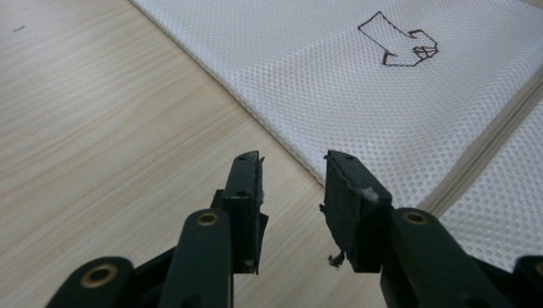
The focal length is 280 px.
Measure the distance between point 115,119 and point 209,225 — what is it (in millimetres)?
141

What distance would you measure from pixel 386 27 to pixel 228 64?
141 mm

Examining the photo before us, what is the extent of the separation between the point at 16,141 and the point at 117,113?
0.185ft

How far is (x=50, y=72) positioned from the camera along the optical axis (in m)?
0.191

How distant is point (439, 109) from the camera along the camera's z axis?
0.642 feet

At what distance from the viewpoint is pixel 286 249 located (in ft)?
0.461

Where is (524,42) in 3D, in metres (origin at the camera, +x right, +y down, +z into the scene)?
(0.218, -0.096, 0.238)

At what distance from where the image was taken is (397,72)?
213 mm

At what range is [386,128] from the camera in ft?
0.603

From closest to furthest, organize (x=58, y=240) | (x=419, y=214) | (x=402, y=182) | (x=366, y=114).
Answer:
(x=419, y=214) < (x=58, y=240) < (x=402, y=182) < (x=366, y=114)

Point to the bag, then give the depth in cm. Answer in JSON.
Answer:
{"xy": [359, 90], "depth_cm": 20.1}

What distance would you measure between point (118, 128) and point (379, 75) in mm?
186

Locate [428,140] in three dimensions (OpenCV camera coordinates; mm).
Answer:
(102, -9, 181)

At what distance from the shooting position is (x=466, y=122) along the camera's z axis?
0.190 m

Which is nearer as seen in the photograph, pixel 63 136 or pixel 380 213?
pixel 380 213

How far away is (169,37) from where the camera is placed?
218 millimetres

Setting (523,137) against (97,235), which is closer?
(97,235)

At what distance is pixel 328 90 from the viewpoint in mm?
198
